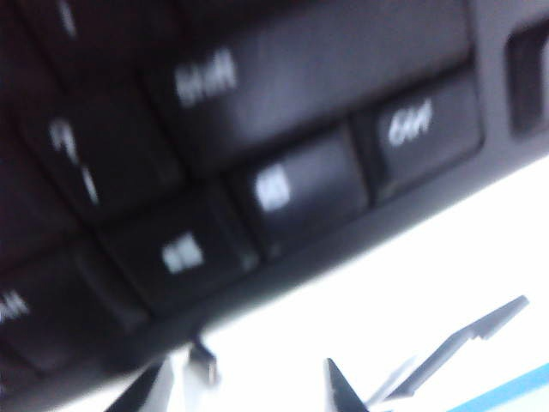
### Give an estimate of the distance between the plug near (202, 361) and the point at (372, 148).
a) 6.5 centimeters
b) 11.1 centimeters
a) 6.5 centimeters

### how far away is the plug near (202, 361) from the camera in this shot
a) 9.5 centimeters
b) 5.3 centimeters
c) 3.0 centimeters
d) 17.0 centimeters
a) 9.5 centimeters

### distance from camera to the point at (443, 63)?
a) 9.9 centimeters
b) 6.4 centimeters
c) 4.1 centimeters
b) 6.4 centimeters

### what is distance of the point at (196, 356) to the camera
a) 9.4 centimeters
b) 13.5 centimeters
a) 9.4 centimeters

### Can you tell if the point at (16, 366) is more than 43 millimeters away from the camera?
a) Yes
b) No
a) Yes

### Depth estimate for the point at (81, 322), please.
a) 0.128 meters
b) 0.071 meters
b) 0.071 meters

